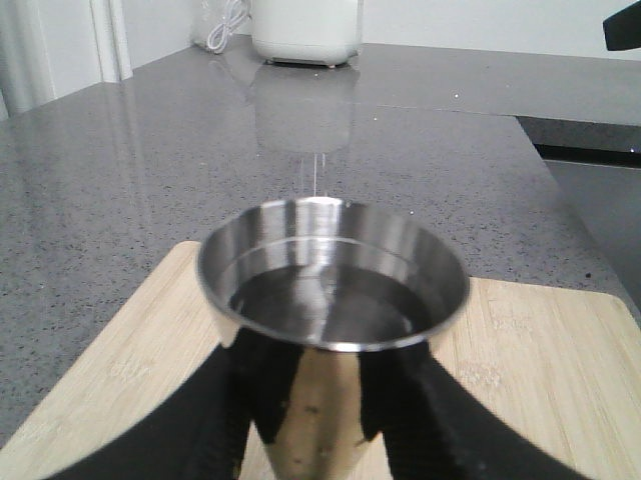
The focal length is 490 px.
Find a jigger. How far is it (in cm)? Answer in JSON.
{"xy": [322, 285], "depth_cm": 11.4}
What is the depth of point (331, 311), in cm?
11.3
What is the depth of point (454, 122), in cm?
66.3
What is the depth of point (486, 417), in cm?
7.8
